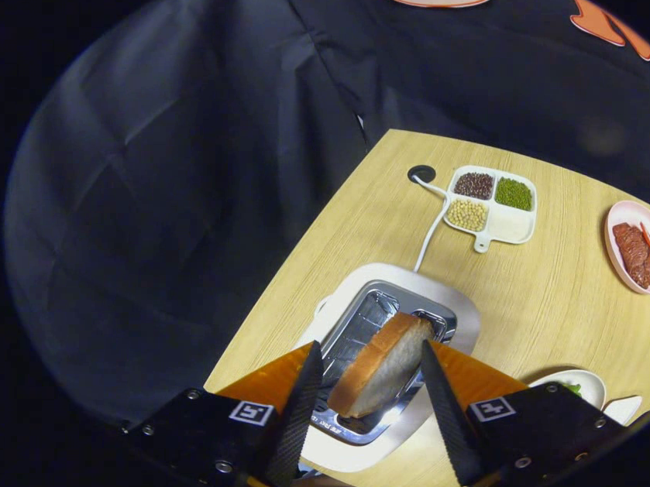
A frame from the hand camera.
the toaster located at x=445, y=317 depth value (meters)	0.16
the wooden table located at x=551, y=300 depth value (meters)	0.24
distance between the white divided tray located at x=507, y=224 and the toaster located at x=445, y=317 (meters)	0.26
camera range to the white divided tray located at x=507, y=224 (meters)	0.31
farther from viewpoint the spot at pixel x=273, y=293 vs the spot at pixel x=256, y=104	spot at pixel x=256, y=104
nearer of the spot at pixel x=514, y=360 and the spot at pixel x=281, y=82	spot at pixel x=514, y=360
